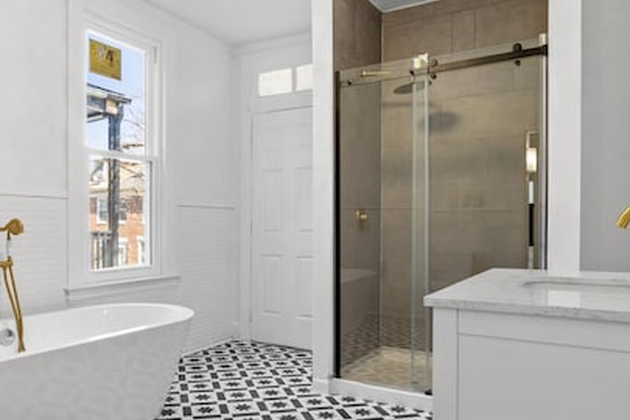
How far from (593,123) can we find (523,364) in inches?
97.6

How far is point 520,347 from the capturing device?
127 centimetres

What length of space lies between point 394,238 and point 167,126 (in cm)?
199

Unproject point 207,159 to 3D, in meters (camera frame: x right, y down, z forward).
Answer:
(-0.95, -0.44, 4.41)

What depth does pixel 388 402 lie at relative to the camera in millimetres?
3140

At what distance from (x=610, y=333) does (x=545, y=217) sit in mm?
1800

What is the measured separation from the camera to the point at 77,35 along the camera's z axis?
3.21 m

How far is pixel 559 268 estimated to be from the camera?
8.87 feet

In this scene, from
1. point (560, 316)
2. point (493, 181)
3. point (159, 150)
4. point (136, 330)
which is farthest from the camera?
point (159, 150)

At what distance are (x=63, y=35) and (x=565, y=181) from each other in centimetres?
306

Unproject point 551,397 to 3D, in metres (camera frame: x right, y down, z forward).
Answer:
(0.55, 0.44, 1.22)

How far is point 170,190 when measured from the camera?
156 inches

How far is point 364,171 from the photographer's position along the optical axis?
3.38 meters

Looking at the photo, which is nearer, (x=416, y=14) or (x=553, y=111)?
(x=553, y=111)

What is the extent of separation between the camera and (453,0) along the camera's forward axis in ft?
12.9

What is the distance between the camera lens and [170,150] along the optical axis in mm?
3981

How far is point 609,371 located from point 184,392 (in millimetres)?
2655

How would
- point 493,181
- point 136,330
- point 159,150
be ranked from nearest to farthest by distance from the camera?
point 136,330 < point 493,181 < point 159,150

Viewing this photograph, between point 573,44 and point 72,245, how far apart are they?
10.1ft

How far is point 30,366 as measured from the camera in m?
2.02

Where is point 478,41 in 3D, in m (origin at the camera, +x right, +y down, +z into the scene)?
(1.16, -1.21, 3.82)

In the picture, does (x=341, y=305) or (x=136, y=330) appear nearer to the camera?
(x=136, y=330)

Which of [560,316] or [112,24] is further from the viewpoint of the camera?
[112,24]
